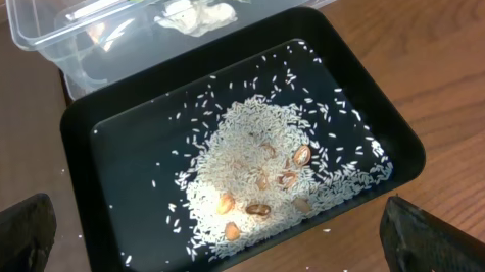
Would you say the black tray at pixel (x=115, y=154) is less than 37 cm from the gripper's fingertips?
Yep.

